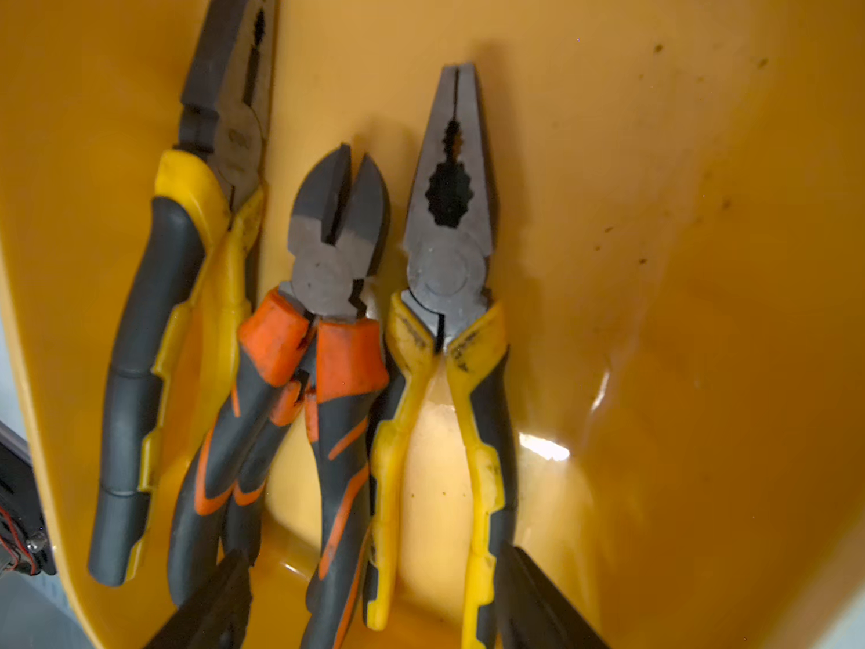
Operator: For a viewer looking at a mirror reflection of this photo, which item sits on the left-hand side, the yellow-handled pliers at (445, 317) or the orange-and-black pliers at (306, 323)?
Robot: the yellow-handled pliers
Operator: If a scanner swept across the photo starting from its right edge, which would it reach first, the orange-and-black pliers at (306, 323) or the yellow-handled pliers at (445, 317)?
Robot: the yellow-handled pliers
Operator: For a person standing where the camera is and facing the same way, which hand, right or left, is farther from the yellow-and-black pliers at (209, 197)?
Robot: right
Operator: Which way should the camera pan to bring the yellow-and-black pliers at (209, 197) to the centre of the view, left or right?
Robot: left
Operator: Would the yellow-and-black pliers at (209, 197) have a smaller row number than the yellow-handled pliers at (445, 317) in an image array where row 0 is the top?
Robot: yes
